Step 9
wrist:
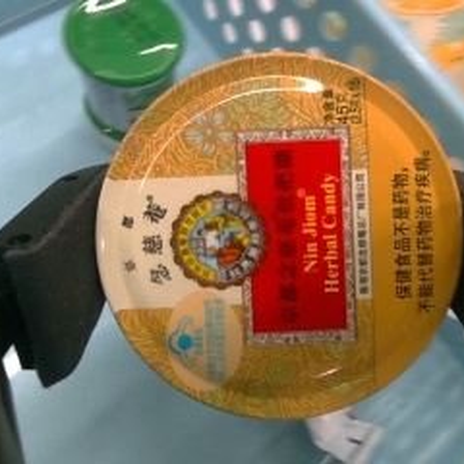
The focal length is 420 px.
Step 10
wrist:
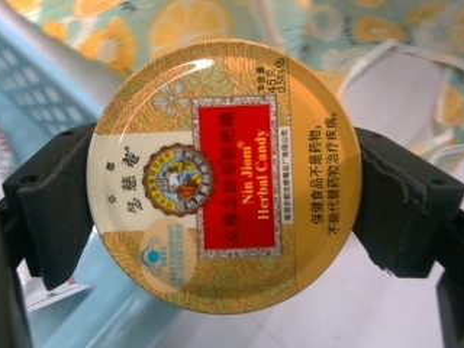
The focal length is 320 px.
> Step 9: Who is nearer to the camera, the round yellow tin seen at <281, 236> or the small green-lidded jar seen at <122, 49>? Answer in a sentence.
Between the round yellow tin seen at <281, 236> and the small green-lidded jar seen at <122, 49>, the one more in the foreground is the round yellow tin.
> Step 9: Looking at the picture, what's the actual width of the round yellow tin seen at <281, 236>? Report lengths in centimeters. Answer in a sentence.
The real width of the round yellow tin seen at <281, 236> is roughly 6.3 centimeters.
